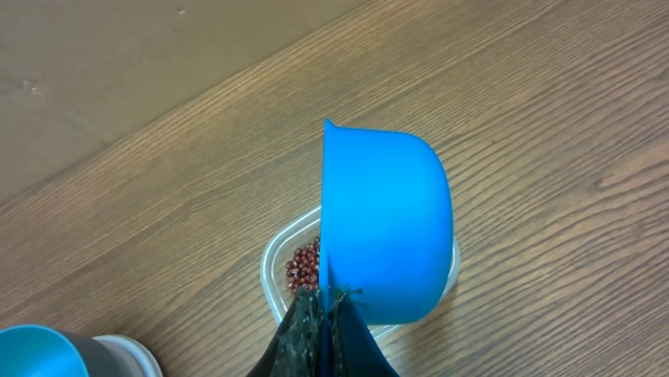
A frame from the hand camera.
estimated depth of point column 496, row 23 (cm) = 43.5
point column 275, row 137 observed depth (cm) = 43.2
point column 130, row 135 distance from point column 275, row 137 (cm) = 22.4
distance point column 514, row 126 to point column 557, row 193 (cm) = 8.6
point column 491, row 278 to point column 496, row 23 dist (cm) = 32.4
farther one between point column 130, row 135 and point column 491, row 278 = point column 130, row 135
viewer distance to point column 557, row 193 (cm) = 33.8
